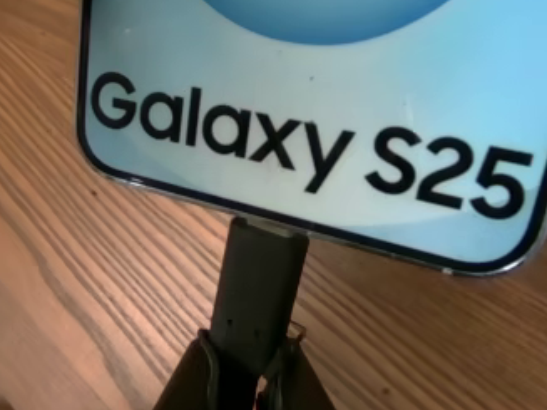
To center on the phone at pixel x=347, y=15, the arm must translate right.
From the viewpoint of this photo, the phone is 3 in away.
For pointing at the phone, the required shift in the wrist image is up.
